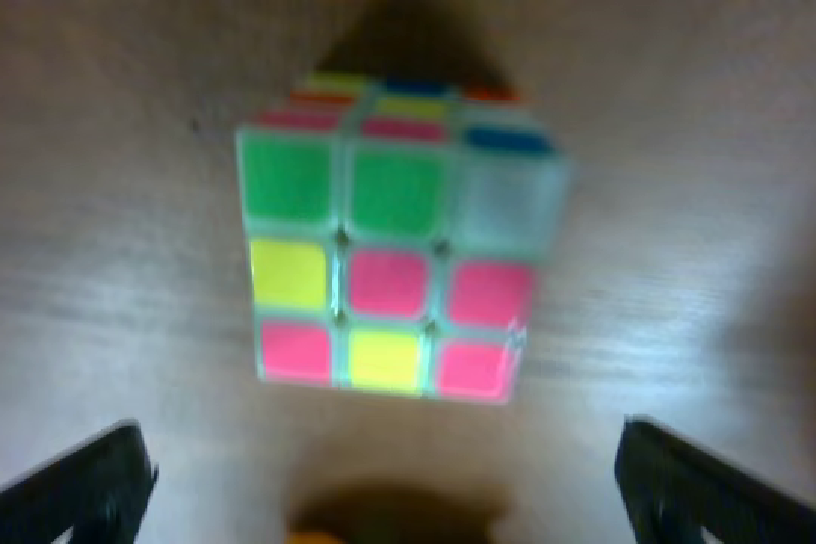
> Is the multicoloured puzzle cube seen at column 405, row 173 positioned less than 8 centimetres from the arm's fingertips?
yes
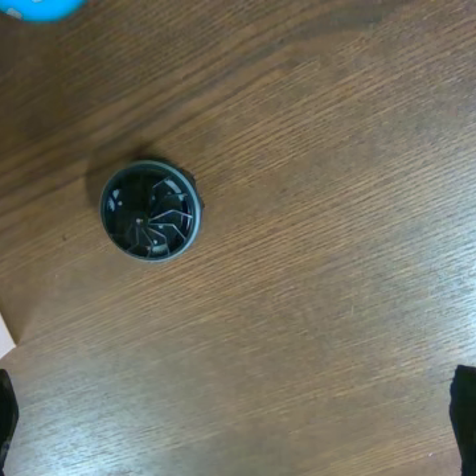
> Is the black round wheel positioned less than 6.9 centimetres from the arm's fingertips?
no
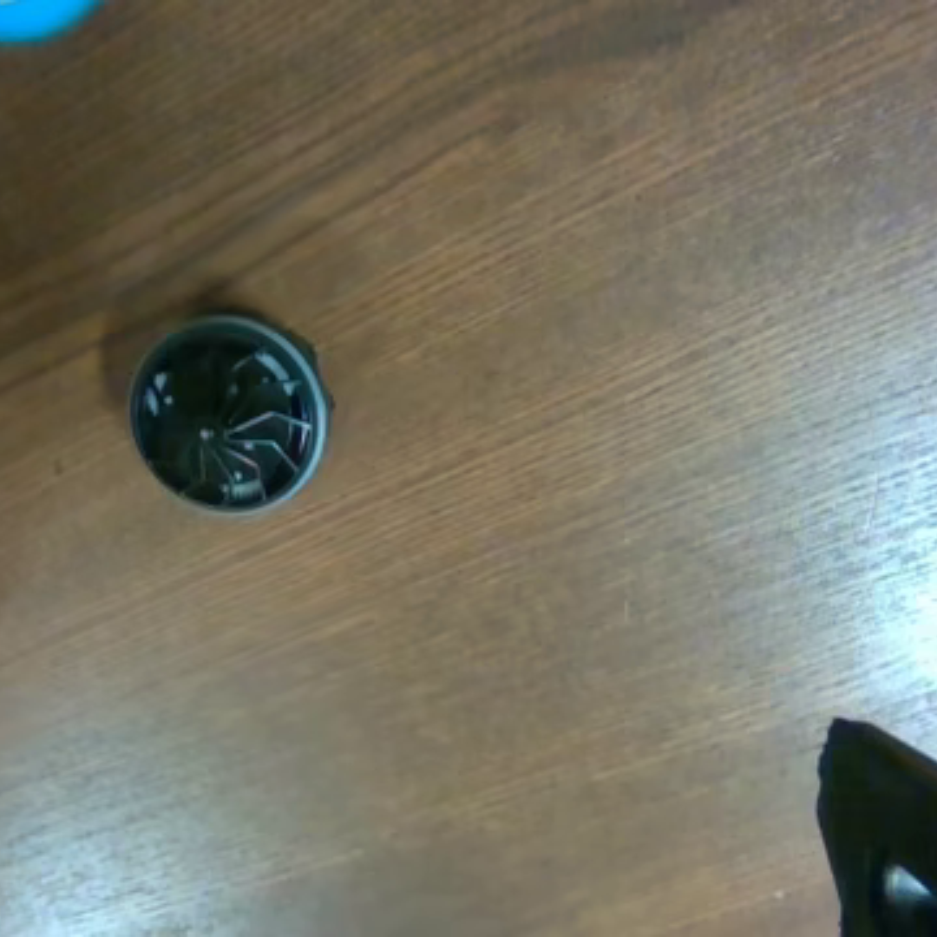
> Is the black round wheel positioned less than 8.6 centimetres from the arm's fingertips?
no
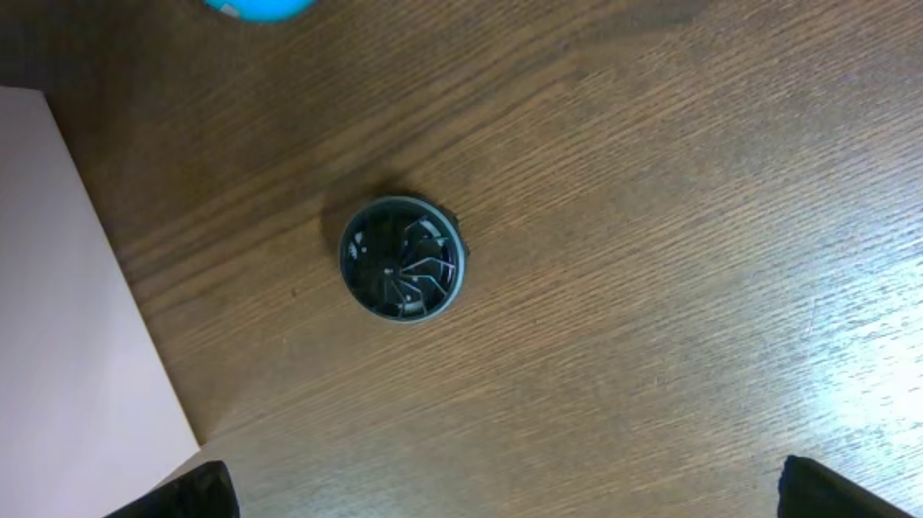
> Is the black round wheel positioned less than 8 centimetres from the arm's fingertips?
no
